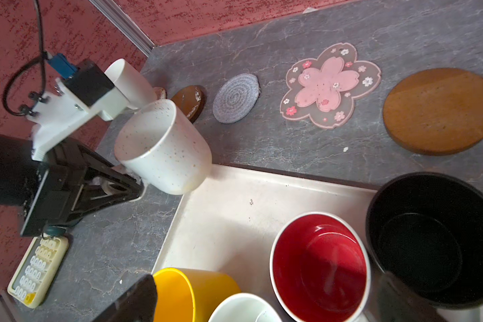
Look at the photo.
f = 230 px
Which way, right or left, is the wrong direction to pan the camera to centre the white cup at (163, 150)?
A. right
B. left
A. right

In a depth visualization where nearer surfaces are drawn brighter, which would appear brighter, the white cup or the grey woven round?
A. the grey woven round
B. the white cup
B. the white cup

